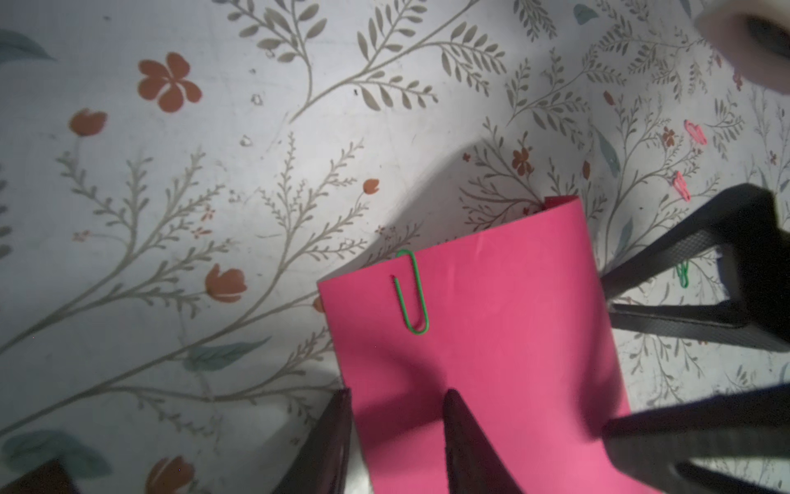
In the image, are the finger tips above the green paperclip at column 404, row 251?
no
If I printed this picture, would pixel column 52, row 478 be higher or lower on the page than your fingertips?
lower
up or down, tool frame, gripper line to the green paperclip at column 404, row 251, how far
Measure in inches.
up: 1.4
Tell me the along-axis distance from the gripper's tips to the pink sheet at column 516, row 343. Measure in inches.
0.6
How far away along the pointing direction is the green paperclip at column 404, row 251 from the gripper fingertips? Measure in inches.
1.4
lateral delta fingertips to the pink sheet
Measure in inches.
right: 1.8
